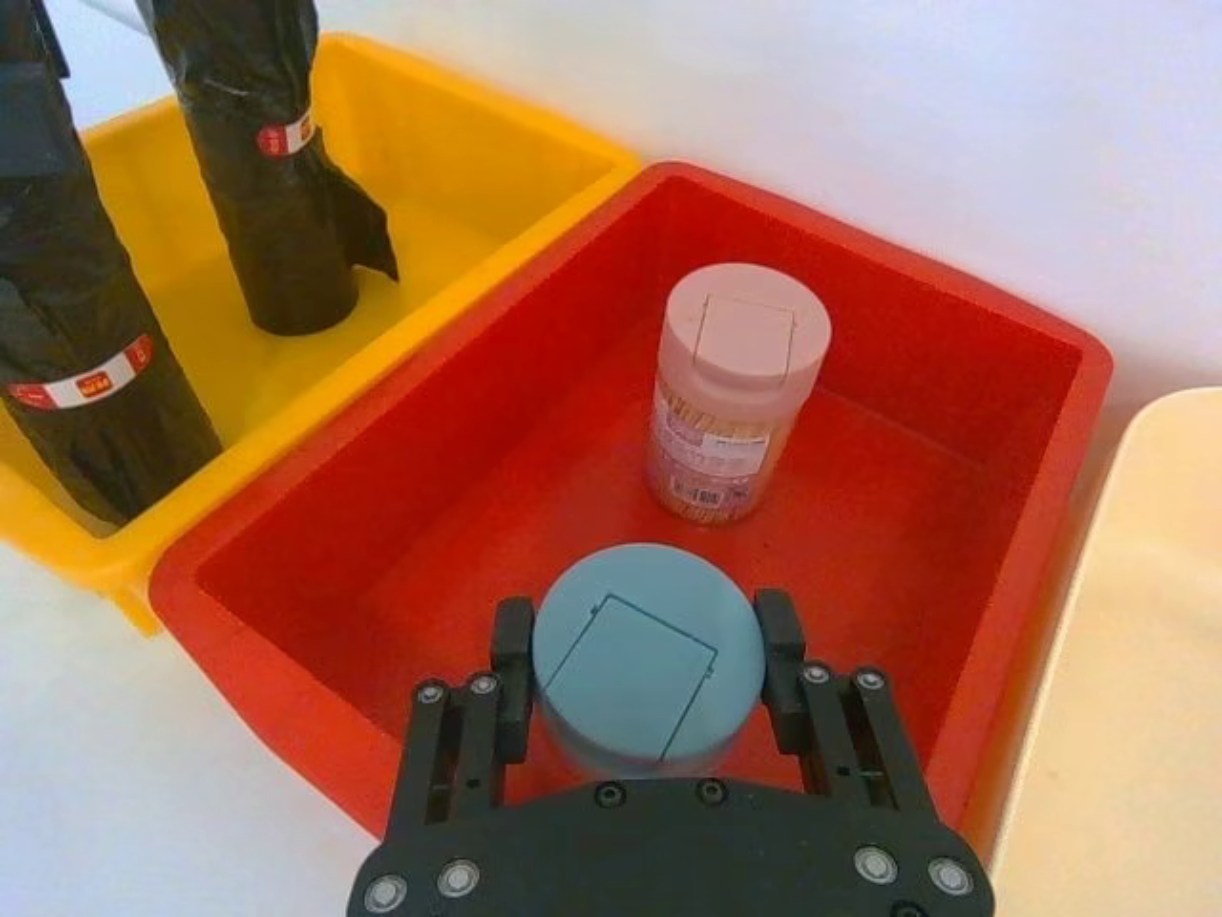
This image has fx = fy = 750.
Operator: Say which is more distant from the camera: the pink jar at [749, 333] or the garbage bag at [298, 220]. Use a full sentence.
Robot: Between the pink jar at [749, 333] and the garbage bag at [298, 220], the one lying at greater depth is the garbage bag.
